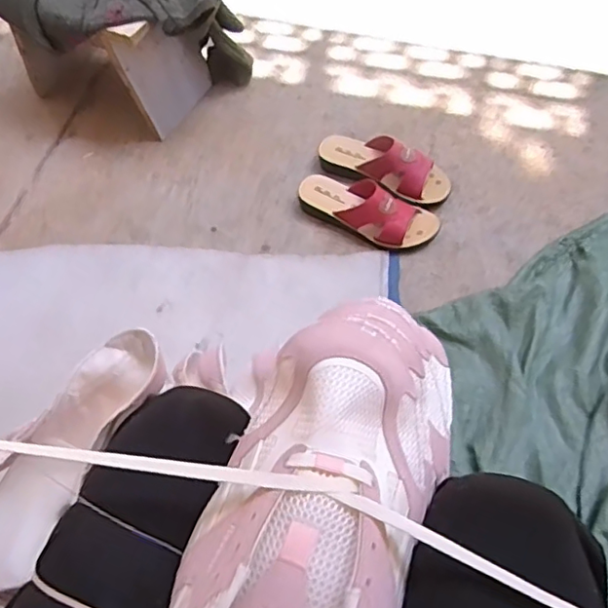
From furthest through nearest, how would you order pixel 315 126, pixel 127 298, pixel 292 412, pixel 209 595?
1. pixel 315 126
2. pixel 127 298
3. pixel 292 412
4. pixel 209 595

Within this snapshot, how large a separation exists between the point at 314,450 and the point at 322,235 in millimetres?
664

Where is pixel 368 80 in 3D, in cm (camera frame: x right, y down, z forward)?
(12.6, -43.4, 114.2)

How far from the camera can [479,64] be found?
45.49 inches

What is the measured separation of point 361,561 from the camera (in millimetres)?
303

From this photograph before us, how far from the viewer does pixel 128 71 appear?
95.4 centimetres

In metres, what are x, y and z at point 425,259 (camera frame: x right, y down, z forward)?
(0.195, -0.071, 0.947)

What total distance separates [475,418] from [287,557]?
539mm

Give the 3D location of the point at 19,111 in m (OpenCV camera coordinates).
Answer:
(-0.549, -0.372, 1.139)

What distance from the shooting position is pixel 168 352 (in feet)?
2.87

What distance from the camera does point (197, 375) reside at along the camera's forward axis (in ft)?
2.29

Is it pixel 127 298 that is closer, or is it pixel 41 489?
pixel 41 489

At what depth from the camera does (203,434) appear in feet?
1.29

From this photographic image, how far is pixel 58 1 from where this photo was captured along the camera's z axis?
91.8 centimetres

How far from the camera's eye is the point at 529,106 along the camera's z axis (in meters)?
1.10

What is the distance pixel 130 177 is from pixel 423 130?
0.54m

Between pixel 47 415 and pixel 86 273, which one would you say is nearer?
pixel 47 415

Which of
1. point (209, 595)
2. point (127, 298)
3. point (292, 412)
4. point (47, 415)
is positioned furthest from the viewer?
point (127, 298)

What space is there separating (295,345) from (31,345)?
0.68 metres

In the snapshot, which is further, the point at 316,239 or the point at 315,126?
the point at 315,126

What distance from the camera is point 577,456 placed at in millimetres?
771

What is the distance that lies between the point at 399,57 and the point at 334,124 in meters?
0.22

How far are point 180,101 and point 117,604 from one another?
0.94 meters
